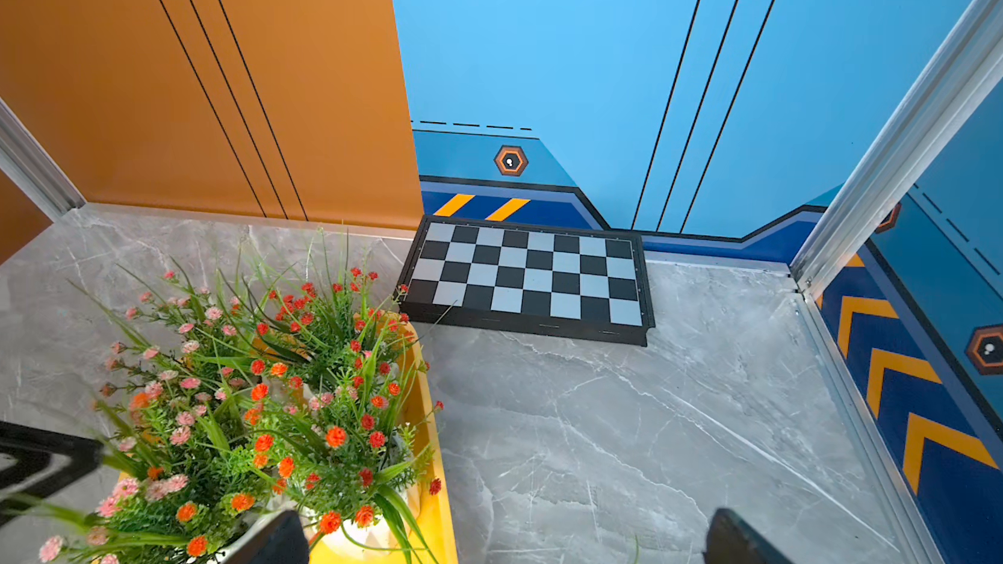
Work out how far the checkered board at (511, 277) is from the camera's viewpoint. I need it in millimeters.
approx. 520 mm
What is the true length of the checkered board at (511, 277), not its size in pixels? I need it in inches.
approx. 12.4 in
